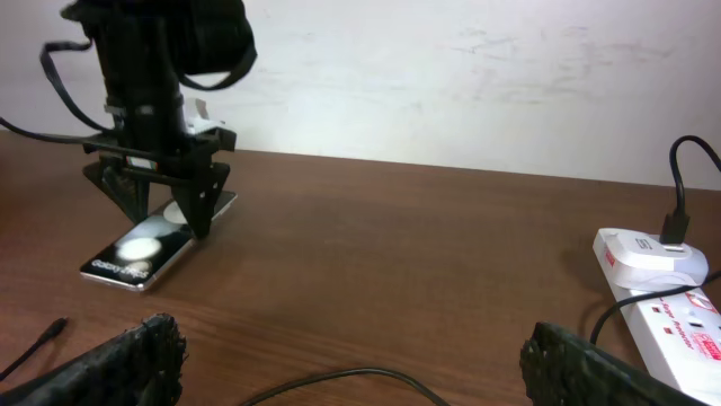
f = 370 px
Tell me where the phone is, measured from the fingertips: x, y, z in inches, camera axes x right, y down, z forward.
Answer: [-8.6, 0.9, 10.2]
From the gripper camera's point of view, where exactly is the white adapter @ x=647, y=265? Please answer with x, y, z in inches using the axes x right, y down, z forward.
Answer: [9.5, 2.1, 11.9]
